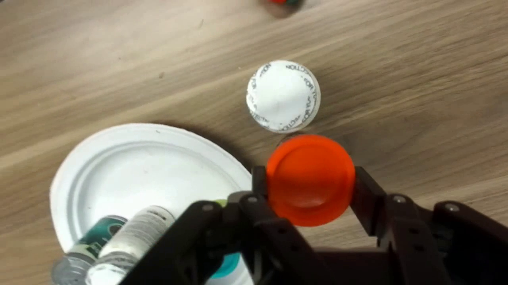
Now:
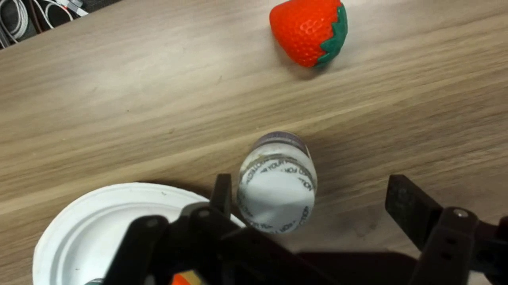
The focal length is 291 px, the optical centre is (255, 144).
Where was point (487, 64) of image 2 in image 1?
out of view
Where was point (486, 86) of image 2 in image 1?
[448, 15]
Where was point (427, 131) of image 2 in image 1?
[394, 61]
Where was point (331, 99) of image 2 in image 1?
[306, 36]
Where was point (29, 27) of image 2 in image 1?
out of view
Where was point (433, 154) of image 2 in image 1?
[400, 83]
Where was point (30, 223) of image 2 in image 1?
[43, 169]
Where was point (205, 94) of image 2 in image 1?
[190, 38]
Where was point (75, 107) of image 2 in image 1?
[70, 57]
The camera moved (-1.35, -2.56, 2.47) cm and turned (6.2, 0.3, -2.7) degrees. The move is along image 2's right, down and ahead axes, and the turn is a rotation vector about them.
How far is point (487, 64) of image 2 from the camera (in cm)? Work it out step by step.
Match in image 1: out of view, so can't triangulate
Depth by eye ≈ 19.9 cm
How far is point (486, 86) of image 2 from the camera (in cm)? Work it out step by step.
Match in image 1: (448, 15)
Lens distortion: small
With the camera's turn undone = (448, 15) rotated by (-6.2, -0.3, 2.7) degrees = (443, 60)
Shift in x = 443 − 486 = -43 px
Pixels from centre = 443 − 255 = 188 px
Depth = (focal length × move right − pixels from centre × move ahead) / shift = (291 × (-1.35) − 188 × 2.47) / (-43) = (-392.85 − 464.36) / (-43) = -857.21 / (-43) = 19.9 cm
